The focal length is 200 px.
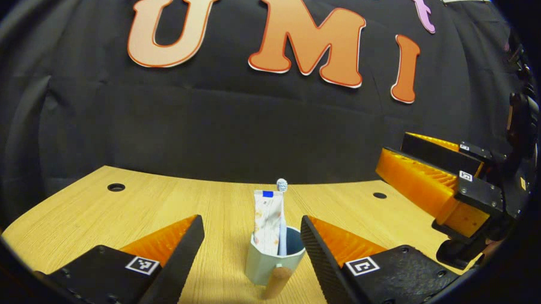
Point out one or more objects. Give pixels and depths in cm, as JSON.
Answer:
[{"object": "toothpaste", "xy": [267, 220], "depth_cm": 24.9}, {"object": "table", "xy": [153, 208], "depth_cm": 42.1}, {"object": "cup", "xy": [270, 263], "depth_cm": 22.0}]

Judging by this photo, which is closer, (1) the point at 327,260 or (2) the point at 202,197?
(1) the point at 327,260

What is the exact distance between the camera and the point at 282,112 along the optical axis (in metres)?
0.615

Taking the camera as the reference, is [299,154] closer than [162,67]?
No

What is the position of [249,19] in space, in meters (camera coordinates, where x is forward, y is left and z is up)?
(0.476, 0.054, 0.479)

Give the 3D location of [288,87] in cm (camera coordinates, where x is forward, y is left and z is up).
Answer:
(58.6, -6.3, 23.4)

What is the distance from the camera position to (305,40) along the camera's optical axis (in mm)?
530

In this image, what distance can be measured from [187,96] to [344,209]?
0.647 metres

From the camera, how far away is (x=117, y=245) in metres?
0.245

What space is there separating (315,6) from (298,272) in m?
0.862

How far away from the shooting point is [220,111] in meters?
0.580

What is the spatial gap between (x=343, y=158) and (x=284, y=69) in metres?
0.441

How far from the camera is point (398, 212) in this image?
0.522m

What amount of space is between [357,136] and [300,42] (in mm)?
443

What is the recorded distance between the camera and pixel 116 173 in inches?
20.98

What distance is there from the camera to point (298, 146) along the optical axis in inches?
26.48

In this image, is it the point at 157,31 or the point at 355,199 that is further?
the point at 355,199

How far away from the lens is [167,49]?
46.7 centimetres
